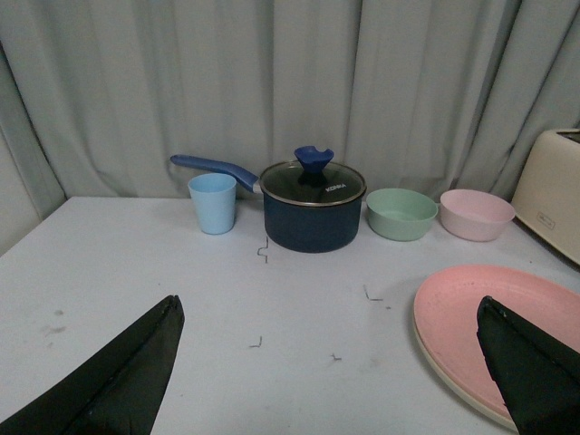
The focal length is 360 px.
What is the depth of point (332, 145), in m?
0.646
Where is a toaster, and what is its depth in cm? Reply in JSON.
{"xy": [546, 197], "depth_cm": 59.6}
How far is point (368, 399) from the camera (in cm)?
35.5
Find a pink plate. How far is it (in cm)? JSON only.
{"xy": [448, 299], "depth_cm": 46.8}
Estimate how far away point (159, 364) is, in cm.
8.7
